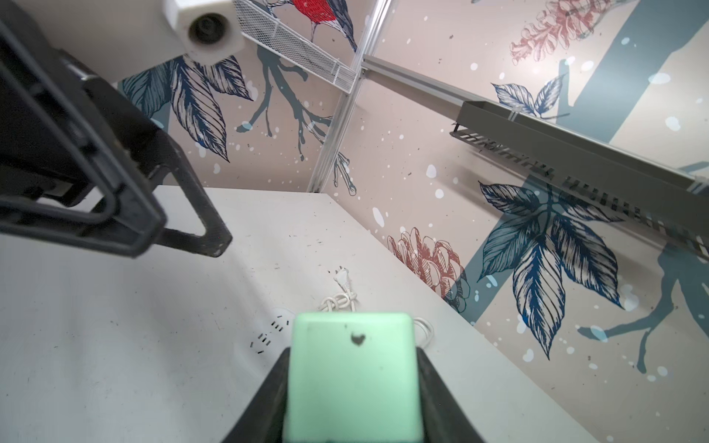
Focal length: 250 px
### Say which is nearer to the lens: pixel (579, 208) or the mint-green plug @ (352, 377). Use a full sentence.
Between the mint-green plug @ (352, 377) and pixel (579, 208), the nearer to the camera turns out to be the mint-green plug @ (352, 377).

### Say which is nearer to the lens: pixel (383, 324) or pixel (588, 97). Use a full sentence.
Between pixel (588, 97) and pixel (383, 324), the nearer to the camera turns out to be pixel (383, 324).

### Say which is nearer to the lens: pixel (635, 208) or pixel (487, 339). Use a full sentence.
Between pixel (487, 339) and pixel (635, 208), the nearer to the camera turns out to be pixel (635, 208).

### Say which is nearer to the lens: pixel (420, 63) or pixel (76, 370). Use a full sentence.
Between pixel (76, 370) and pixel (420, 63), the nearer to the camera turns out to be pixel (76, 370).

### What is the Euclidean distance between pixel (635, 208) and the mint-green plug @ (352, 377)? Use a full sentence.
Between pixel (635, 208) and the mint-green plug @ (352, 377), the distance is 47.5 centimetres.

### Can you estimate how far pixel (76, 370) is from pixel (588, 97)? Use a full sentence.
The straight-line distance between pixel (588, 97) and pixel (76, 370) is 83.7 centimetres.

